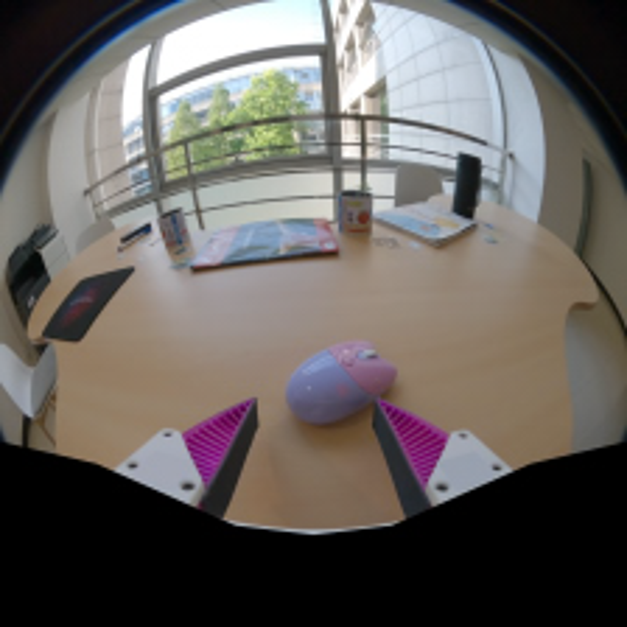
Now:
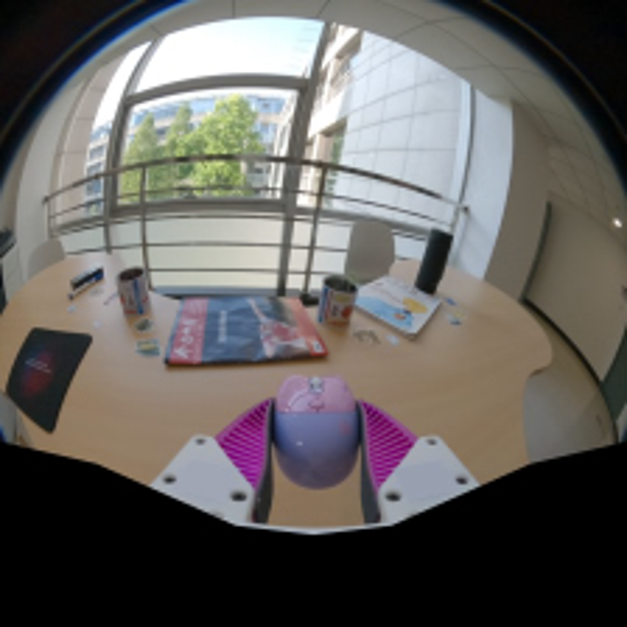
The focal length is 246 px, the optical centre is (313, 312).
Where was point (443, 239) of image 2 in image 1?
[471, 161]
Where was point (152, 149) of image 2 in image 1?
[190, 127]
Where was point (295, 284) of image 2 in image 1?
hidden
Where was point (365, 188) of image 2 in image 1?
[408, 136]
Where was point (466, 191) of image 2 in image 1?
[508, 138]
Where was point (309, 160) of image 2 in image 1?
[345, 114]
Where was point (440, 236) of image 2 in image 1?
[468, 158]
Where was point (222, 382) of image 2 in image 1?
[235, 275]
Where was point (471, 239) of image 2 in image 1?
[521, 185]
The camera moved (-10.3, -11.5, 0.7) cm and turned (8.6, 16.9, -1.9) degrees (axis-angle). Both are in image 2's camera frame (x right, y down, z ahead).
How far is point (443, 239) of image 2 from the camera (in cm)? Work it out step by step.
Match in image 1: (471, 161)
Lens distortion: too large to triangulate
Depth ≈ 66.3 cm
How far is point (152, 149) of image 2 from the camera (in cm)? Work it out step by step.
Match in image 1: (190, 127)
Lens distortion: too large to triangulate
Depth ≈ 115.2 cm
